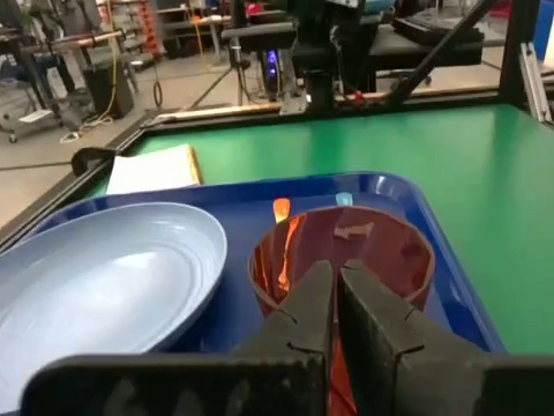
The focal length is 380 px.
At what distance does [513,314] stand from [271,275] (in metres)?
0.208

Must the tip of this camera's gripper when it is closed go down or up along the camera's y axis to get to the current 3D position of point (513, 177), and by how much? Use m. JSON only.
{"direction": "up", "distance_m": 0.058}

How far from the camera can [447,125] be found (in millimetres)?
605

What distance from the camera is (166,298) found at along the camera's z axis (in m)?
0.352

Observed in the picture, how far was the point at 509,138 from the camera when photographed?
20.88 inches

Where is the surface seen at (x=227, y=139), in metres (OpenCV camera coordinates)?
(-0.093, -0.132, 0.730)

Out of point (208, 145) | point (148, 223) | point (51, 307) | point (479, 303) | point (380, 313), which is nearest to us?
point (380, 313)

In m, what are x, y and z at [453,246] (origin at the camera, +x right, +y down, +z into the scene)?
(0.172, 0.038, 0.354)

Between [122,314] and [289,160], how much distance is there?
345 millimetres

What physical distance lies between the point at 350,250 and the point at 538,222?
0.850 ft

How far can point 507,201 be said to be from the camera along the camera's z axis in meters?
0.401

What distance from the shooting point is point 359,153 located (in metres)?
0.569

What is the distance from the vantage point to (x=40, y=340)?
33.2 centimetres

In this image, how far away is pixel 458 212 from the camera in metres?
0.398

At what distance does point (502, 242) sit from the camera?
35.0 cm

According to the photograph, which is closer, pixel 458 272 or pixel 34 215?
pixel 458 272

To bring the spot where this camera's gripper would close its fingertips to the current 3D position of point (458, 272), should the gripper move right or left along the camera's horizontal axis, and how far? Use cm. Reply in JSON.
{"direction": "right", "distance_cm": 13.8}

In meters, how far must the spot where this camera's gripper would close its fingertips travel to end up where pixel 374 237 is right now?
0.122

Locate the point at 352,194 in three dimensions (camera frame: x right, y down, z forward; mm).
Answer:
(96, -17, 469)

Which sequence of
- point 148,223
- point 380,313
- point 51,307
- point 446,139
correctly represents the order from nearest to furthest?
point 380,313 < point 51,307 < point 148,223 < point 446,139

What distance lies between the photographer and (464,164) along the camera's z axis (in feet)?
1.592

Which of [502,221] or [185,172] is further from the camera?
[185,172]

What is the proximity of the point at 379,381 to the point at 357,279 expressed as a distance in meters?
0.028

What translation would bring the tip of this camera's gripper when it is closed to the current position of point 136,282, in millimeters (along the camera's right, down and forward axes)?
(-156, 54, 272)

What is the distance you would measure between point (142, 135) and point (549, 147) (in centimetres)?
75.0

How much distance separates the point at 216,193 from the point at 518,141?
1.436ft

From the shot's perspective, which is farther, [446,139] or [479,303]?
[446,139]
